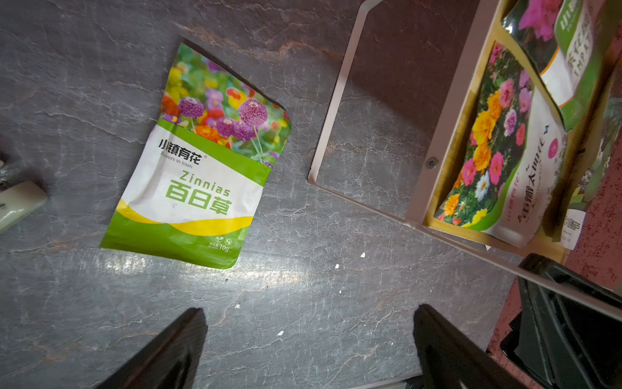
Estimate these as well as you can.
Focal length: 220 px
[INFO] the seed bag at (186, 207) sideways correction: 4.7 inches to the left
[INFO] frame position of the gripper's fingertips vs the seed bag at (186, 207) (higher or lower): lower
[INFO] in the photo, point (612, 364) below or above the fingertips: below
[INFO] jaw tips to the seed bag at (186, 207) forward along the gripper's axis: 4.8 inches
